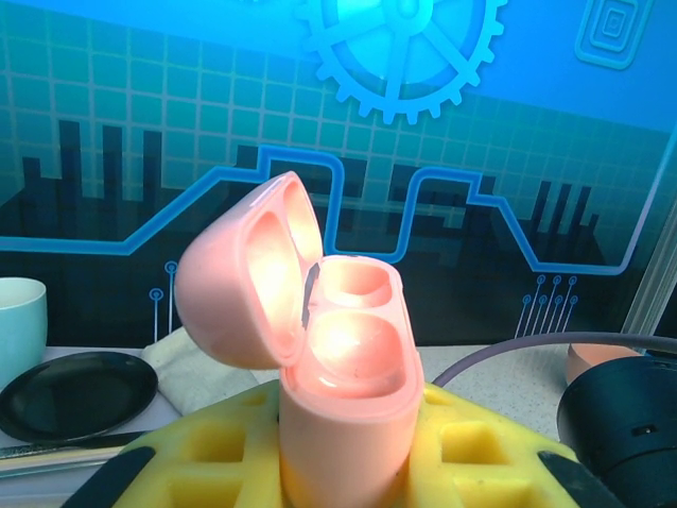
Judging by eye, the surface at (654,234) is 77 cm from the camera.
The camera's distance to the surface at (143,305) comes out to 55 cm.
From the lens, the pink case at (344,372) is about 6 cm away.
Of the surface at (334,378) and the surface at (376,135), nearest the camera position is the surface at (334,378).
